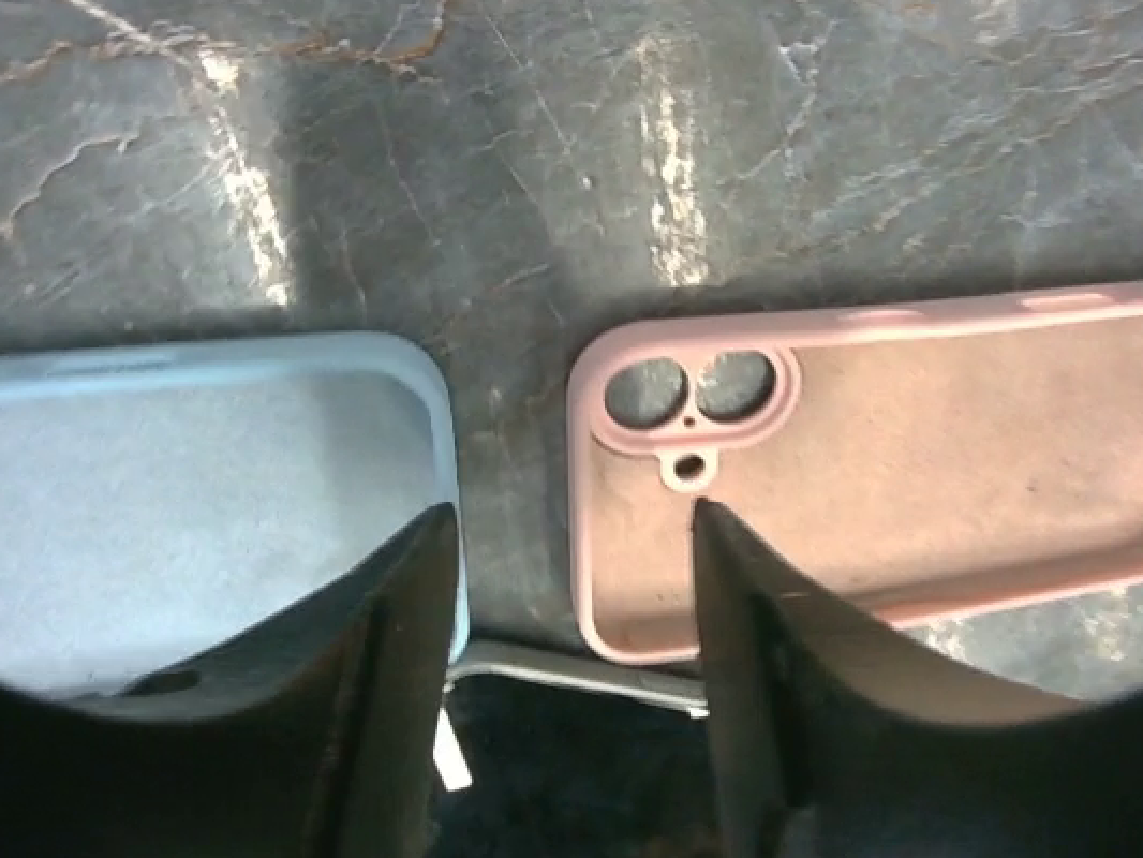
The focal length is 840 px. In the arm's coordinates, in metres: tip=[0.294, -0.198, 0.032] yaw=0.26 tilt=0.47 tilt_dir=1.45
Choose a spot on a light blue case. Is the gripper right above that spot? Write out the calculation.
Light blue case: pixel (101, 511)
Spot straight below the gripper: (555, 470)
Offset right in the picture ≈ -0.085 m
Offset up in the picture ≈ 0.001 m
Picture right, in the arm's axes = (cos(yaw), sin(yaw)) = (cos(0.26), sin(0.26)) = (0.966, 0.257)
Picture up, in the arm's axes = (-sin(yaw), cos(yaw)) = (-0.257, 0.966)
Move = offset right × picture right + offset up × picture up = -0.085 × (0.966, 0.257) + 0.001 × (-0.257, 0.966) = (-0.082, -0.021) m
Target = tip + move = (0.294, -0.198) + (-0.082, -0.021) = (0.212, -0.219) m
Distance to move = √((-0.082)² + (-0.021)²) = 0.085 m
Lined up (within 0.02 m)? 0.085 ≥ 0.02, so no
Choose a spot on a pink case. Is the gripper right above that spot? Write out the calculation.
Pink case: pixel (959, 457)
Spot straight below the gripper: (555, 470)
Offset right in the picture ≈ 0.088 m
Offset up in the picture ≈ -0.005 m
Picture right, in the arm's axes = (cos(yaw), sin(yaw)) = (cos(0.26), sin(0.26)) = (0.966, 0.257)
Picture up, in the arm's axes = (-sin(yaw), cos(yaw)) = (-0.257, 0.966)
Move = offset right × picture right + offset up × picture up = 0.088 × (0.966, 0.257) + (-0.005) × (-0.257, 0.966) = (0.086, 0.018) m
Target = tip + move = (0.294, -0.198) + (0.086, 0.018) = (0.380, -0.180) m
Distance to move = √(0.086² + 0.018²) = 0.088 m
Lined up (within 0.02 m)? 0.088 ≥ 0.02, so no
